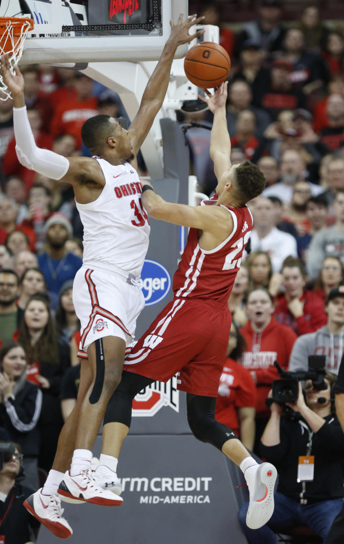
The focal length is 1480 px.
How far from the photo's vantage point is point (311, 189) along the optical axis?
2109 centimetres

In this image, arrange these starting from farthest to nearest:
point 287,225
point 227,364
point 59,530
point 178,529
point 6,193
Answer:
1. point 6,193
2. point 287,225
3. point 227,364
4. point 178,529
5. point 59,530

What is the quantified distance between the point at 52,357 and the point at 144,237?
5378 mm

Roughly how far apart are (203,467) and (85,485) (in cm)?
397

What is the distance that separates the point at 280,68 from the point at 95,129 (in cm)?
1599

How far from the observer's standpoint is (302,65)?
26484mm

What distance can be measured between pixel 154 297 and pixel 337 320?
2.14m

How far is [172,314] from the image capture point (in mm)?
9891

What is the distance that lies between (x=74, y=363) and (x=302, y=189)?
612 centimetres

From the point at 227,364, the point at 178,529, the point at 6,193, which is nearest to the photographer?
the point at 178,529

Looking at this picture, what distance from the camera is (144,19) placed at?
35.1ft

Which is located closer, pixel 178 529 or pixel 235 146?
pixel 178 529

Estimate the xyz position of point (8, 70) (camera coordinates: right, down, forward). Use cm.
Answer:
(-102, -125, 924)

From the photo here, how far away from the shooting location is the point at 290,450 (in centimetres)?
1280

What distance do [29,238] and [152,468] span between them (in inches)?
346

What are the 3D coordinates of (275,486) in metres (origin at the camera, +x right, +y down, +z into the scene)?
(0.91, 1.89, 13.09)

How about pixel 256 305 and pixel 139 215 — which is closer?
pixel 139 215

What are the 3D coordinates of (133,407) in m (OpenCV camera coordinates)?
(-0.34, 1.19, 13.08)

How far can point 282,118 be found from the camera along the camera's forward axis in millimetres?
23828

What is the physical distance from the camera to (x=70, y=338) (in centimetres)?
1627

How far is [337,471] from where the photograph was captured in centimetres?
1263

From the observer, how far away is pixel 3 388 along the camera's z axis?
46.5ft
